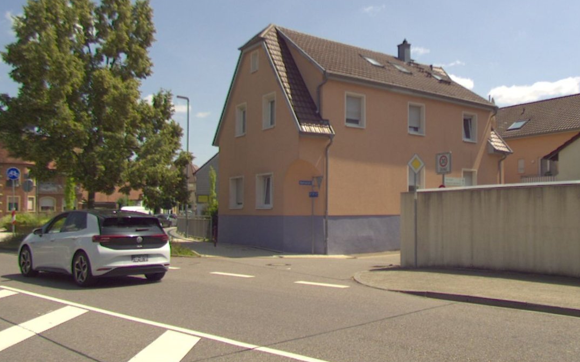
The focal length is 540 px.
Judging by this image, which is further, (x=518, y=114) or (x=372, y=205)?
(x=518, y=114)

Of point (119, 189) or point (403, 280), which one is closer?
point (403, 280)

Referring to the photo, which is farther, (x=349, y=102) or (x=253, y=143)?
(x=253, y=143)

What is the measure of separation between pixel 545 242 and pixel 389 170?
1226 centimetres

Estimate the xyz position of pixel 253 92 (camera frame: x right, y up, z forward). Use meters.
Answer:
(-1.51, 3.77, 24.01)

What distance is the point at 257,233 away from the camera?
76.3 ft

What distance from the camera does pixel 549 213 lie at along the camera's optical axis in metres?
10.9

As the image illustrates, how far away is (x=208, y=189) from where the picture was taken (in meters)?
69.1

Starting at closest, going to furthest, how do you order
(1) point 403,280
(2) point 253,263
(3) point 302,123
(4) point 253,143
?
(1) point 403,280 < (2) point 253,263 < (3) point 302,123 < (4) point 253,143

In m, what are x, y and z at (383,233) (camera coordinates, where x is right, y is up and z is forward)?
(4.03, -2.19, 22.72)

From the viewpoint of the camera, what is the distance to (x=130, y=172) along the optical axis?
72.2ft

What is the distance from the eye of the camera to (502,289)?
9.66 metres

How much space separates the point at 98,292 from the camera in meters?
10.3

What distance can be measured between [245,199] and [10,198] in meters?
45.8

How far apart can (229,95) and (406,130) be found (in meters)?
8.45

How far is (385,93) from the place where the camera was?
75.4 ft

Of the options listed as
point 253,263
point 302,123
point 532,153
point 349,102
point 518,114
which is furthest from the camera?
point 518,114

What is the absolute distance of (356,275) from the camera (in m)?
14.1

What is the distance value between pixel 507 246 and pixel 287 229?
35.8ft

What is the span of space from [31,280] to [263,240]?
35.8 ft

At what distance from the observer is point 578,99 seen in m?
37.8

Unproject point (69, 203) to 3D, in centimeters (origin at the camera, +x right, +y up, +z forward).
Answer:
(-2376, -247, 6148)

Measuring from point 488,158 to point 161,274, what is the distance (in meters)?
20.5
